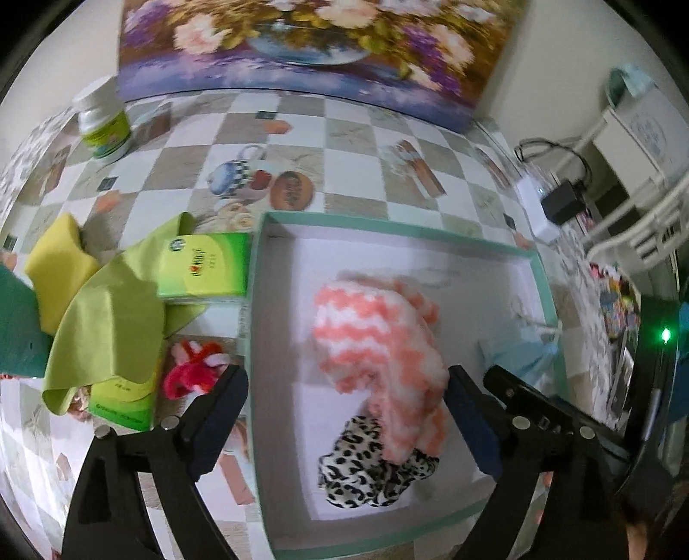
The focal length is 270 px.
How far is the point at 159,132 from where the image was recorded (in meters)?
0.217

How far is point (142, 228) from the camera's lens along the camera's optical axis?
17.7cm

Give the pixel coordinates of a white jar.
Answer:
(103, 120)

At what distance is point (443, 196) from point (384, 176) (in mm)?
74

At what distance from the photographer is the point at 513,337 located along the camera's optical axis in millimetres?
227

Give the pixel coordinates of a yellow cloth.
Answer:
(58,267)

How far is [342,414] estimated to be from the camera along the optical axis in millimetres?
165

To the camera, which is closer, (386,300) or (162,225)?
(386,300)

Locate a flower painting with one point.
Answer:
(310, 47)

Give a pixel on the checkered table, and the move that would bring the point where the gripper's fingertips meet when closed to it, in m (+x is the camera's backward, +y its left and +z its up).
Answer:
(344,125), offset (-0.149, -0.002, 0.246)

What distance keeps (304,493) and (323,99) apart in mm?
440

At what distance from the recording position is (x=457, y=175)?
0.299 meters

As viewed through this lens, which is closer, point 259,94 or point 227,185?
point 227,185

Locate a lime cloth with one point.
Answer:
(107, 327)

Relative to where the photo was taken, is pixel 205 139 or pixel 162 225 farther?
pixel 205 139

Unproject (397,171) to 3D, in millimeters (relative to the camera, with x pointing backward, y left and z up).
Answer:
(-267, -60, 139)

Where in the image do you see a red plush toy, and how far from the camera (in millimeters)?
(193, 372), 135 millimeters

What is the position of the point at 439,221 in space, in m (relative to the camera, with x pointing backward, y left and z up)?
(-0.257, -0.101, 0.078)

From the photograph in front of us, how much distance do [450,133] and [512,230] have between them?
19.8 centimetres

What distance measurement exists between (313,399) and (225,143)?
0.264 metres

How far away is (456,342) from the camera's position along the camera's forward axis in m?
0.207

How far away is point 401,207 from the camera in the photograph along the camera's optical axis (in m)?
0.250

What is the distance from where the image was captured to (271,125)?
0.253m
